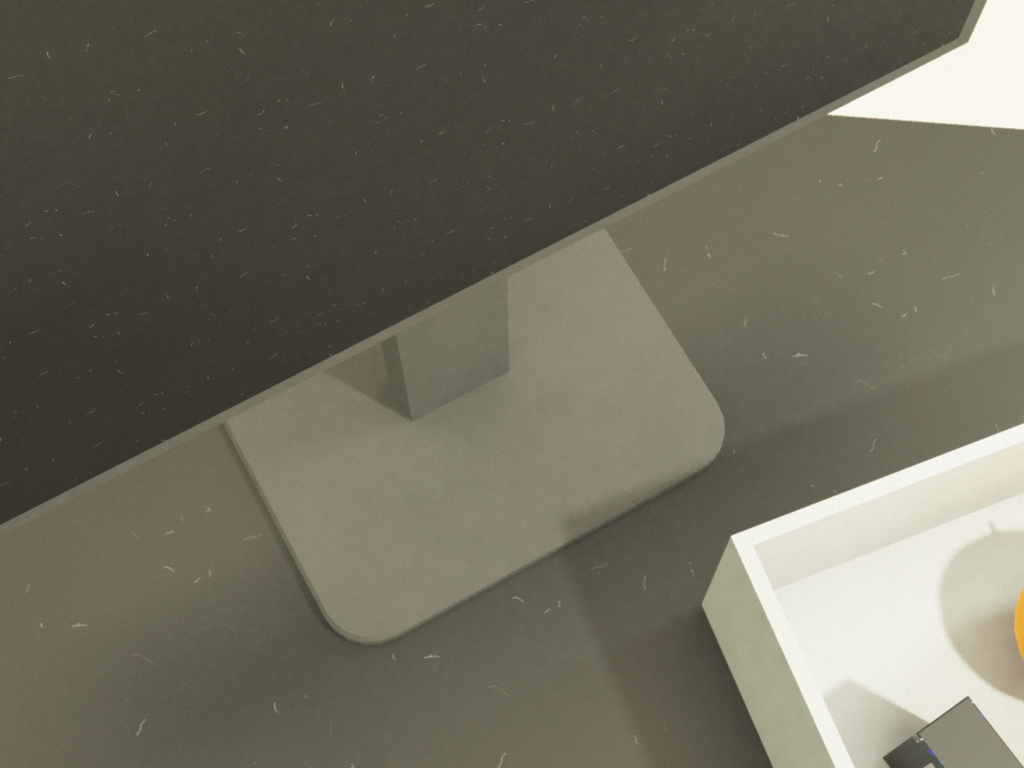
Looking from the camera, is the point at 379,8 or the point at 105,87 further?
the point at 379,8

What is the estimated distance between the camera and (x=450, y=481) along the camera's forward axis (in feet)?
2.63

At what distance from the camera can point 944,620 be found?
782 millimetres

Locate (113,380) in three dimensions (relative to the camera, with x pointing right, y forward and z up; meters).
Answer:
(-0.143, 0.588, 0.001)

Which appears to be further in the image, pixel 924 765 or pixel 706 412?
pixel 706 412

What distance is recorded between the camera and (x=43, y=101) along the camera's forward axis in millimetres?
431

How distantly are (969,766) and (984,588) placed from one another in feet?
0.40

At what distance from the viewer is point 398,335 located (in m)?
0.71

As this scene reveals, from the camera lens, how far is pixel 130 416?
0.62 metres

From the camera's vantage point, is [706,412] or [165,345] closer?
[165,345]

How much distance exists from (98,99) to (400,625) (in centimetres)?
38.9

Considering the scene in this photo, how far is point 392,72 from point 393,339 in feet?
0.76

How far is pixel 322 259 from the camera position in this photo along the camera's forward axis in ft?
1.94

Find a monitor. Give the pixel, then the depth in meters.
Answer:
(372, 218), 0.583 meters

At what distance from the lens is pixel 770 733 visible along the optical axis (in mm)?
741

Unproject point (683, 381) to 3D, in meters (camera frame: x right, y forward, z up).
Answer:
(0.086, 0.820, 0.001)

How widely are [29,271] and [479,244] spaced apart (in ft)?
0.66

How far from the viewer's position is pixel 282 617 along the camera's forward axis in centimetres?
78.8
